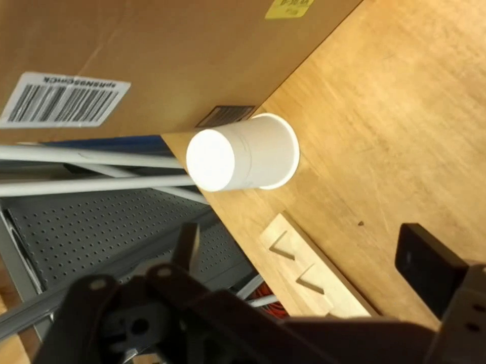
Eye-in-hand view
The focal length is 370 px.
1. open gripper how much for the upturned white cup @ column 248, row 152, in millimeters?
Looks like 71 mm.
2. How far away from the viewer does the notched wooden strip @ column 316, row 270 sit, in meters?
Roughly 0.417 m from the viewpoint.
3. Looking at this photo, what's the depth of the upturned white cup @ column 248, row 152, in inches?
14.1 in or so.
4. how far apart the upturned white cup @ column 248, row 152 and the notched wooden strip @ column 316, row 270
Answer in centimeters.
roughly 16.1 cm
